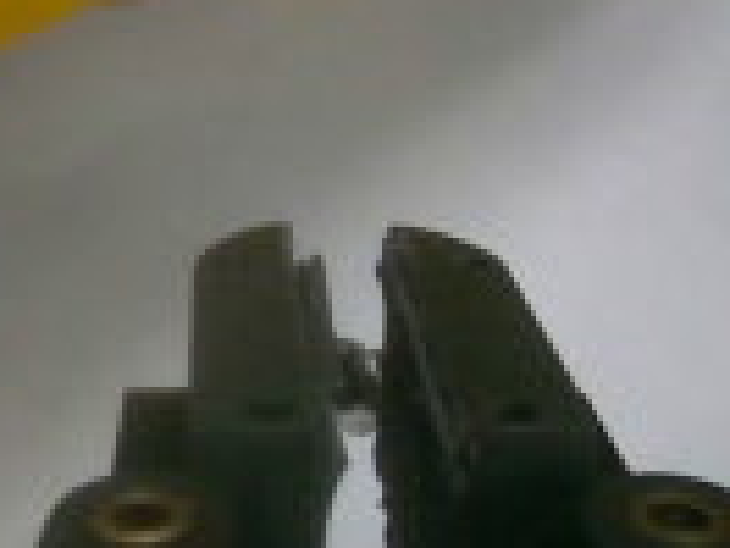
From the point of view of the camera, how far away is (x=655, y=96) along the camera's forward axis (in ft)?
0.881

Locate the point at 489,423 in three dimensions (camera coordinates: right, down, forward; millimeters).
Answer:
(8, 9, 78)

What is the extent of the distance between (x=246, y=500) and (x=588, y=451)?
0.073 ft

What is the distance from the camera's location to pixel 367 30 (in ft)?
0.828

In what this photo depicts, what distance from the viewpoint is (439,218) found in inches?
9.13

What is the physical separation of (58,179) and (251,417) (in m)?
0.139

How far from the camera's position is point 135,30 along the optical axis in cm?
23.2

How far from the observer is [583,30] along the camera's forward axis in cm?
27.3

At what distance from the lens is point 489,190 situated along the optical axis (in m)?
0.240

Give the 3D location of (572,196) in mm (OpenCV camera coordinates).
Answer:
(40, -16, 245)

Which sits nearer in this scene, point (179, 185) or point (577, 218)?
point (179, 185)

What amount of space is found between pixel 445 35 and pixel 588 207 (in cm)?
4.8

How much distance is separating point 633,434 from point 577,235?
0.042 metres

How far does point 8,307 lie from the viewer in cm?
19.2

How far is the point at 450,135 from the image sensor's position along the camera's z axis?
0.244 meters

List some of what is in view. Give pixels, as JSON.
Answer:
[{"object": "small silver screw", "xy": [345, 384]}]
